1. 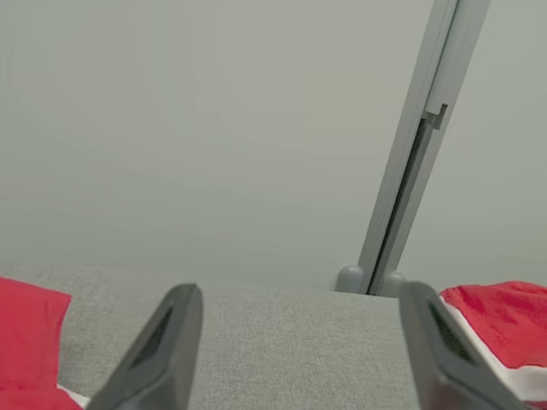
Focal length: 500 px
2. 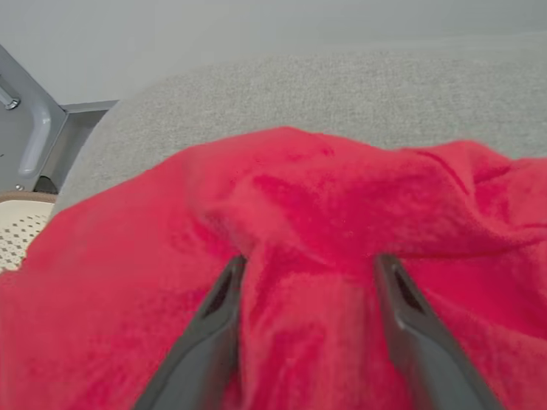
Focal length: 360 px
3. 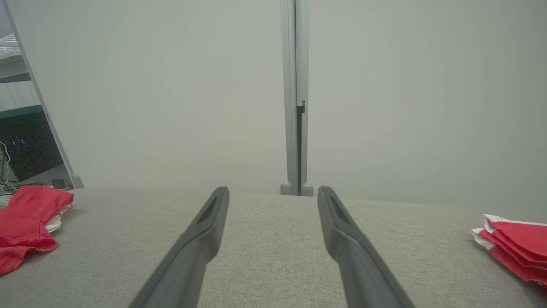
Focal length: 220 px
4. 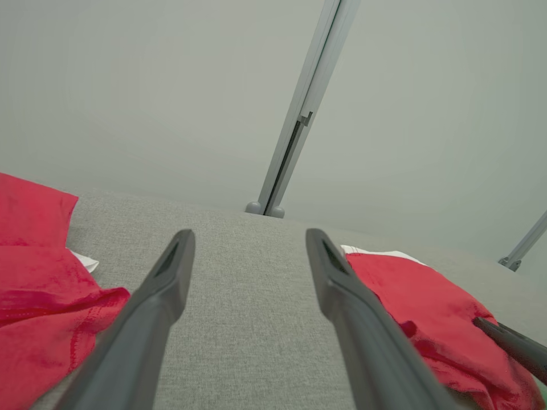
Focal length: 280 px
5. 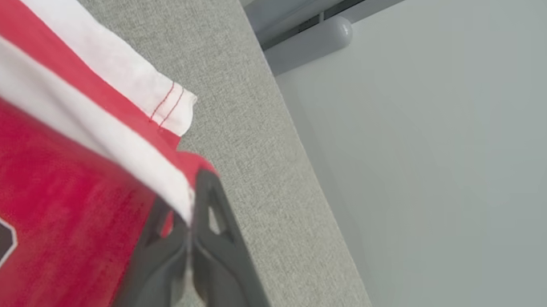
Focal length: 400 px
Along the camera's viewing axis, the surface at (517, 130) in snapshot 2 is 174 millimetres out.
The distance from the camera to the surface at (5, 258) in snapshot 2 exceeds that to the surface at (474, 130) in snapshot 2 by 420 millimetres.
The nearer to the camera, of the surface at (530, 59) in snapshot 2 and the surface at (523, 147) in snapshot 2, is the surface at (523, 147) in snapshot 2.
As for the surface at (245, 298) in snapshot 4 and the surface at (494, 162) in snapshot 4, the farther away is the surface at (494, 162) in snapshot 4.
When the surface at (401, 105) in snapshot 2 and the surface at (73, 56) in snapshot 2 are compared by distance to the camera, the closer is the surface at (401, 105) in snapshot 2.
